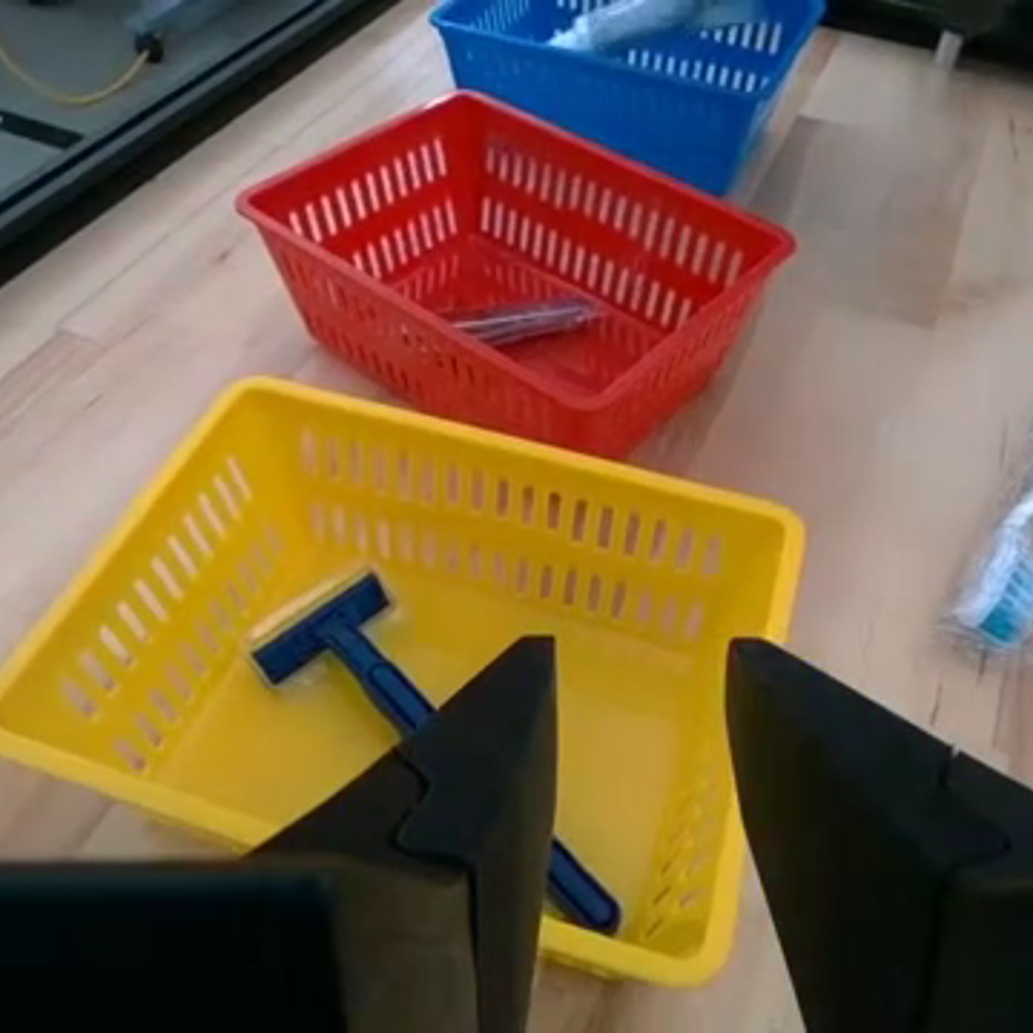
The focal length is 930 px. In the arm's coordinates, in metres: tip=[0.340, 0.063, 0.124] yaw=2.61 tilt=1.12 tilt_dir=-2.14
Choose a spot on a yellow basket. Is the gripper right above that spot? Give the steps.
Yellow basket: pixel (388, 675)
Spot straight below the gripper: (597, 926)
Error right in the picture ~ -0.048 m
Error up in the picture ~ 0.074 m
Picture right, in the arm's axes = (cos(yaw), sin(yaw)) = (cos(2.61), sin(2.61)) = (-0.862, 0.507)
Picture up, in the arm's axes = (-sin(yaw), cos(yaw)) = (-0.507, -0.862)
Move = error right * picture right + error up * picture up = -0.048 * (-0.862, 0.507) + 0.074 * (-0.507, -0.862) = (0.004, -0.088) m
New position = tip + move = (0.340, 0.063) + (0.004, -0.088) = (0.344, -0.025) m
Length of the move = sqrt(0.004**2 + (-0.088)**2) = 0.088 m
Lined up (within 0.02 m)? 0.088 >= 0.02, so no
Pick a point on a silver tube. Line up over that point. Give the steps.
Silver tube: pixel (529, 319)
Spot straight below the gripper: (597, 926)
Error right in the picture ~ -0.016 m
Error up in the picture ~ 0.231 m
Picture right, in the arm's axes = (cos(yaw), sin(yaw)) = (cos(2.61), sin(2.61)) = (-0.862, 0.507)
Picture up, in the arm's axes = (-sin(yaw), cos(yaw)) = (-0.507, -0.862)
Move = error right * picture right + error up * picture up = -0.016 * (-0.862, 0.507) + 0.231 * (-0.507, -0.862) = (-0.103, -0.207) m
New position = tip + move = (0.340, 0.063) + (-0.103, -0.207) = (0.237, -0.144) m
Length of the move = sqrt((-0.103)**2 + (-0.207)**2) = 0.231 m
Lined up before moving (within 0.02 m)? 0.231 >= 0.02, so no
